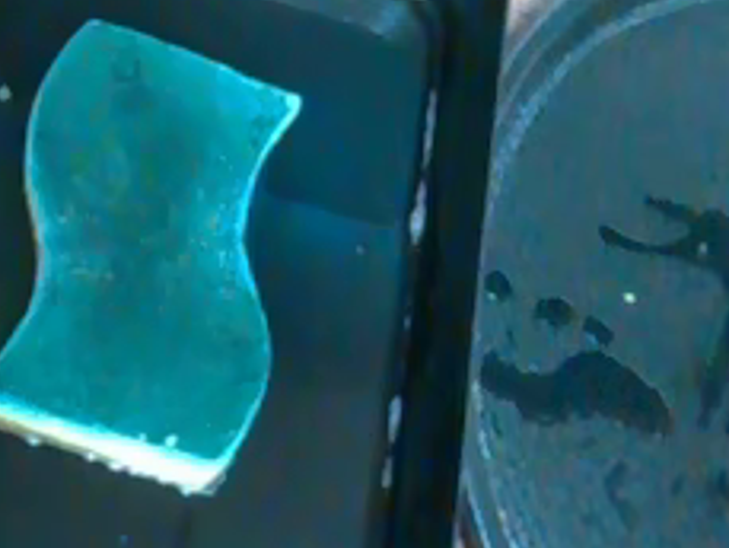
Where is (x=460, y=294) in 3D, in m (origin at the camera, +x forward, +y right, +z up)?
(0.303, 0.025, -0.006)

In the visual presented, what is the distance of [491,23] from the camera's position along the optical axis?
334mm

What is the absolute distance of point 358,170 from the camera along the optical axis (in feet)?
1.091

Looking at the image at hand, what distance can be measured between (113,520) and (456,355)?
0.104 m

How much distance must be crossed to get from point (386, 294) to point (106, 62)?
0.355 ft

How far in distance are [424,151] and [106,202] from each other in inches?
4.52

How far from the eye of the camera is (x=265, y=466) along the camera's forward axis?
286mm

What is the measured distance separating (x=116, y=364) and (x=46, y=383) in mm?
19

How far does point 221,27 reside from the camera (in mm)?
332

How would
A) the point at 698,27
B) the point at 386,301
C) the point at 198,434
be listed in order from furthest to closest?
the point at 698,27, the point at 386,301, the point at 198,434

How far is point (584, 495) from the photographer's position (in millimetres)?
323

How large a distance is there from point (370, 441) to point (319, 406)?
18mm

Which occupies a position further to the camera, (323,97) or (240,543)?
(323,97)

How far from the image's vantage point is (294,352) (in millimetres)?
302

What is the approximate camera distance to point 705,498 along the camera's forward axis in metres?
0.340

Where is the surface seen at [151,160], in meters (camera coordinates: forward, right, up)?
(0.279, -0.059, 0.031)

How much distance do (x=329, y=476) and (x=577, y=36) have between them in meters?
0.183

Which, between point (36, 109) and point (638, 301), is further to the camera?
point (638, 301)

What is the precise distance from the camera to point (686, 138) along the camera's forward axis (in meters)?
0.389

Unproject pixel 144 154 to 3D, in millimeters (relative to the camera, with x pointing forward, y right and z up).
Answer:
(279, -60, 33)

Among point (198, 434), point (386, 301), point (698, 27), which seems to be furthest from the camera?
point (698, 27)

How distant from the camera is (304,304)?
0.309 meters

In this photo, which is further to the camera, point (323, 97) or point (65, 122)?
point (323, 97)
